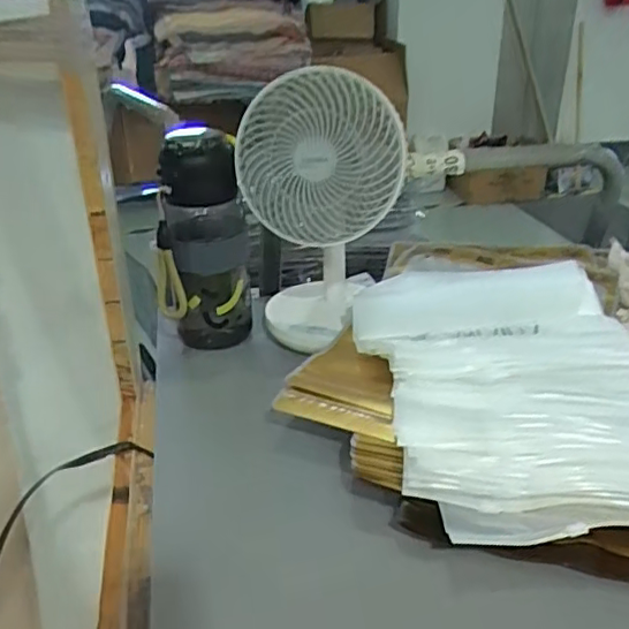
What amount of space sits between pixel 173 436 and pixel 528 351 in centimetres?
31.8

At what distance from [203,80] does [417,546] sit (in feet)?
8.059

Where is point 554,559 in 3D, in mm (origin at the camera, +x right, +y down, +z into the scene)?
(158, 161, 439)

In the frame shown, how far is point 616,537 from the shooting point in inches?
17.09

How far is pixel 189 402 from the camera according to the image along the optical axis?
63.5cm

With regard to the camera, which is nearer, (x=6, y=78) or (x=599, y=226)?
(x=6, y=78)

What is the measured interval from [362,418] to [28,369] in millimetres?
349

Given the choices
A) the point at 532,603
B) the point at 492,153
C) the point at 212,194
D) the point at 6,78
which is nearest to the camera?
the point at 532,603

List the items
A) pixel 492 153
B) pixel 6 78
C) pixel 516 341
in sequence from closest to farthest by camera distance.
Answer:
1. pixel 6 78
2. pixel 516 341
3. pixel 492 153

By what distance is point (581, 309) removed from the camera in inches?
26.08

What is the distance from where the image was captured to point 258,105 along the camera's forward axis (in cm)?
60.5

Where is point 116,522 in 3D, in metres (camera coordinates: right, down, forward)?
(-0.149, 0.156, 0.503)

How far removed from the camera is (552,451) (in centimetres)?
47.1

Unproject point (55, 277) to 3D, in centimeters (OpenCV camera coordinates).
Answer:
(-23.2, -3.4, 59.9)

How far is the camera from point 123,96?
46.75 inches

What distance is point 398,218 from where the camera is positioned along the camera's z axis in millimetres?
1131

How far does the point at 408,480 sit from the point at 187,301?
0.312 metres

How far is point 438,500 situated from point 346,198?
29.0 cm

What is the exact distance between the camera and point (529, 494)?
0.459 metres

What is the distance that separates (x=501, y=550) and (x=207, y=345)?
1.282 ft

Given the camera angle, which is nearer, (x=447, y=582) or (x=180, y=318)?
(x=447, y=582)

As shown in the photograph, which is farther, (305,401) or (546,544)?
(305,401)

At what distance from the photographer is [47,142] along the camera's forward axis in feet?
1.823
